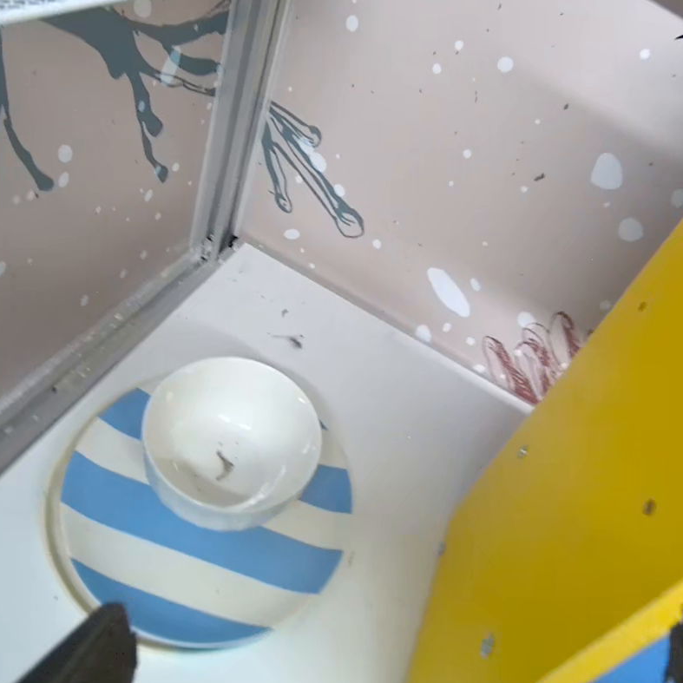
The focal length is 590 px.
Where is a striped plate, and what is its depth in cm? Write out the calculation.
Location: (207, 588)
Opposite edges: (49, 494), (342, 556)
Size in pixels = √((342 - 49)² + (556 - 494)²) = 299 px
True size ≈ 20.0 cm
Depth = focal length · true size / size in pixels = 590 · 20.0 / 299 = 39.5 cm
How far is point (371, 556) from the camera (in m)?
0.456
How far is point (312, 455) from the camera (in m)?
0.411
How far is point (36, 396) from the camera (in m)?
0.477
